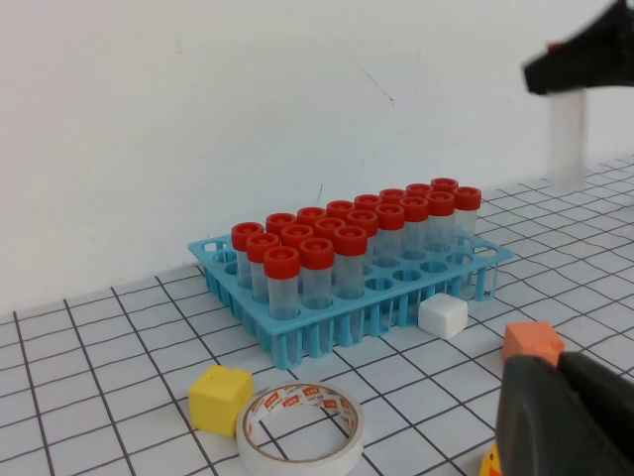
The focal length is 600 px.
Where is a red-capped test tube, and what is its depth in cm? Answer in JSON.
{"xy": [243, 230], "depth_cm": 55.3}
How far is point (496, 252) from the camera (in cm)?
64.8
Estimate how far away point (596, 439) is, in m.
0.083
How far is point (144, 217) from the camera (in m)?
0.684
